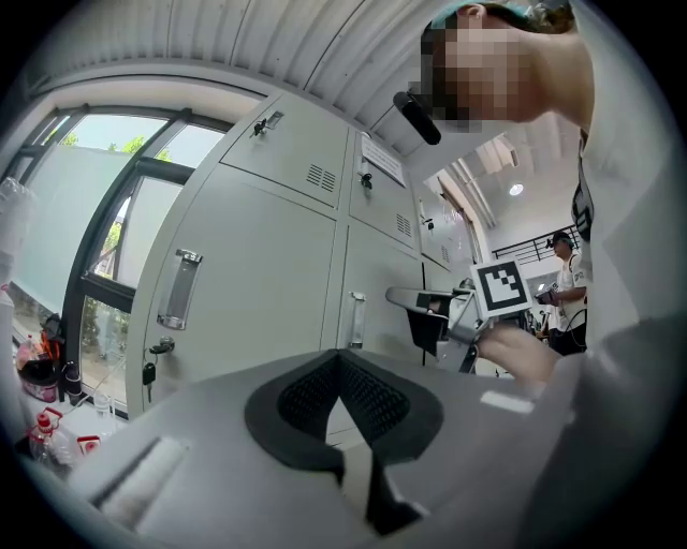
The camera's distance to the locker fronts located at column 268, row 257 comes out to 25 cm.
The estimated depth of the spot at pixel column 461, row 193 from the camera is 387 cm.
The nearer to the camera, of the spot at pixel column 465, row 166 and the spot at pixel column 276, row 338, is the spot at pixel column 276, row 338.
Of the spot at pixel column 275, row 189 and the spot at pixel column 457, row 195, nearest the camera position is the spot at pixel column 275, row 189.
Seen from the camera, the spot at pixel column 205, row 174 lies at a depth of 21 cm.
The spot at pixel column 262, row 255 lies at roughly 24 cm from the camera.
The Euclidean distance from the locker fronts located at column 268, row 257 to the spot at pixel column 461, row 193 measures 565 cm.
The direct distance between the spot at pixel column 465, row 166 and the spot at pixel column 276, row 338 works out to 546 cm.
